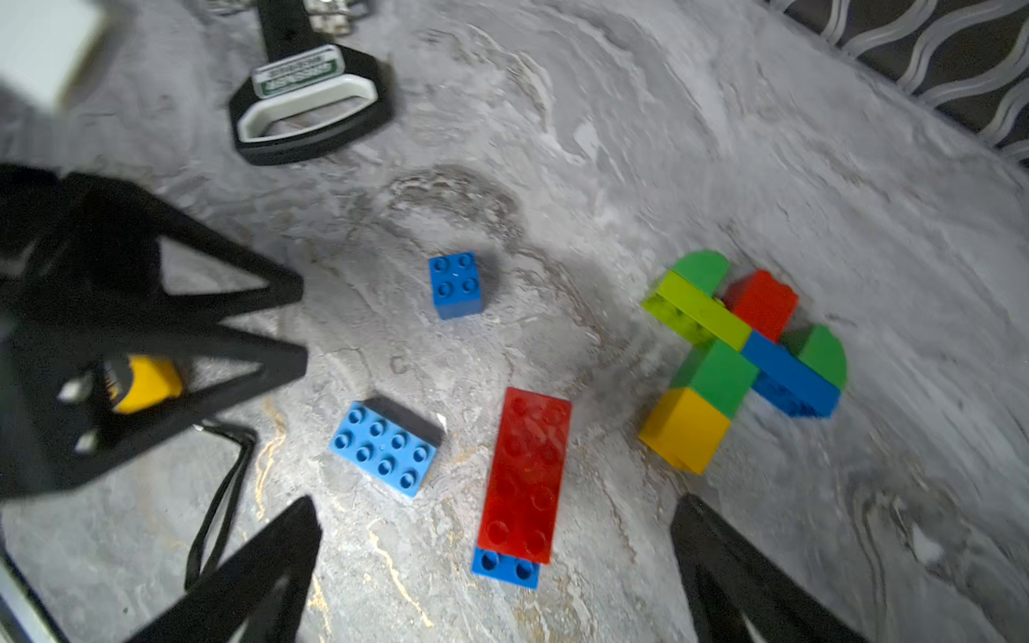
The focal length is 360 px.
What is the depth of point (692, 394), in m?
0.231
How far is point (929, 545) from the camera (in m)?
0.242
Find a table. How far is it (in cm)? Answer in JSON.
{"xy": [724, 140], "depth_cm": 31.0}
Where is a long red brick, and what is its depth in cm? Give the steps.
Position in the image: (526, 472)
Edge pixels: (490, 469), (561, 483)
Apparent span = √((561 - 490)² + (483 - 469)²) = 72 px
Actual span ≈ 3.2 cm
Distance = focal length × actual span / apparent span = 360 × 3.2 / 72 = 16.0 cm
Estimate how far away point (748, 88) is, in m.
0.323
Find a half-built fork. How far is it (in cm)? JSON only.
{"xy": [740, 344], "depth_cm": 23.8}
